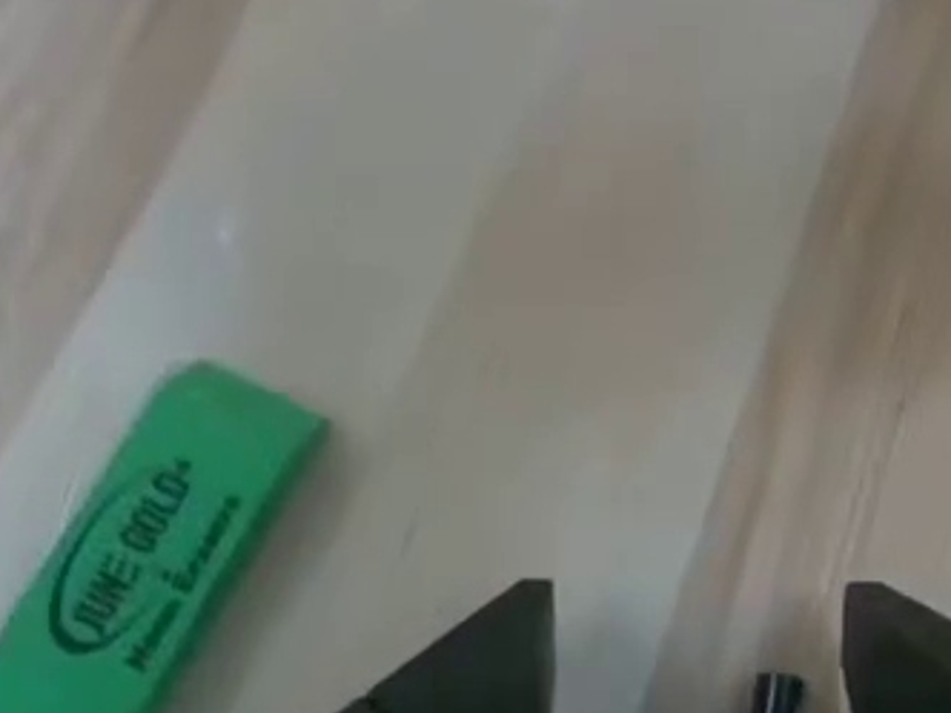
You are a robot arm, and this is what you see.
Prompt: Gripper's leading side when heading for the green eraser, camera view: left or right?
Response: Left

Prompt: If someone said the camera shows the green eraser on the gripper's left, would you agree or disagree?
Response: Agree

